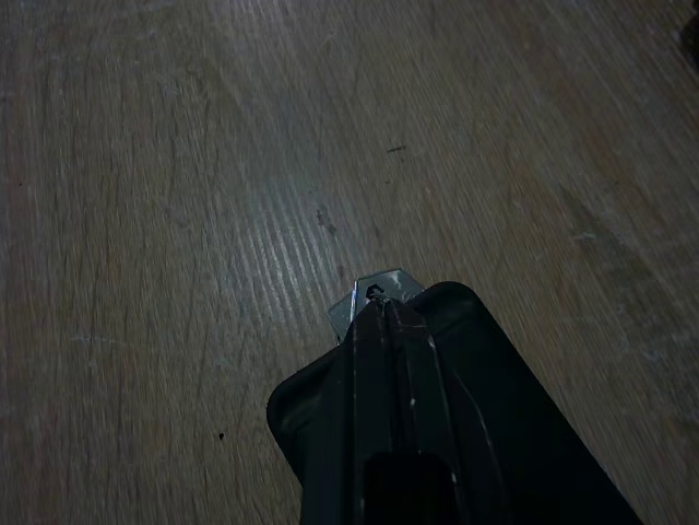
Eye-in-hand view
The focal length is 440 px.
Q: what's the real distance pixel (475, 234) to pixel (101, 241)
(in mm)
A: 122
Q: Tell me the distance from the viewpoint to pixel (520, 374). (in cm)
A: 12.1
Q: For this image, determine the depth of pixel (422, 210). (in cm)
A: 14.2
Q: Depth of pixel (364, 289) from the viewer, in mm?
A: 135
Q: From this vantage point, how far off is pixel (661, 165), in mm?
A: 143
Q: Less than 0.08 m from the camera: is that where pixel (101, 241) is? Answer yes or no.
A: no
